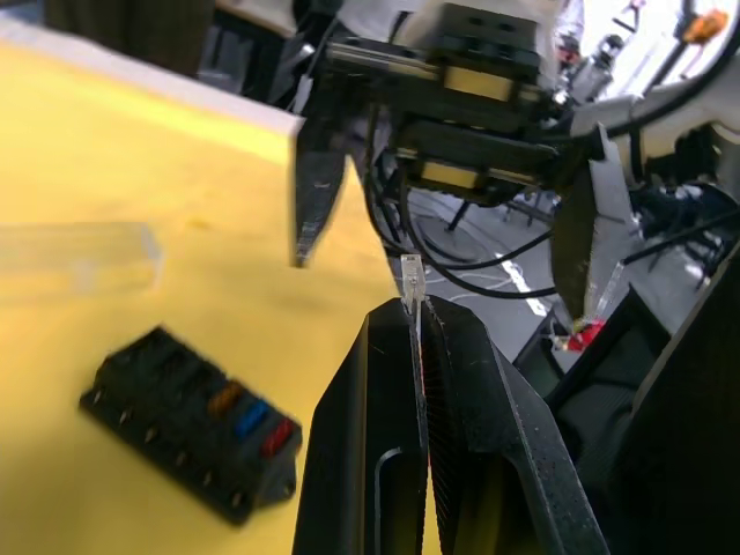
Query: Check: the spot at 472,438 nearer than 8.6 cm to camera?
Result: Yes
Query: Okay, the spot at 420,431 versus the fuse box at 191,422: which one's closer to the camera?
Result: spot at 420,431
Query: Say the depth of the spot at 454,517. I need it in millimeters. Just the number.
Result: 62
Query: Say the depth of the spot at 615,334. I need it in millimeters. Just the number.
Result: 573
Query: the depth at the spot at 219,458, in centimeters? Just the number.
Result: 18.0
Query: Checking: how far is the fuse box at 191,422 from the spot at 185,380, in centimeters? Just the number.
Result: 1.9
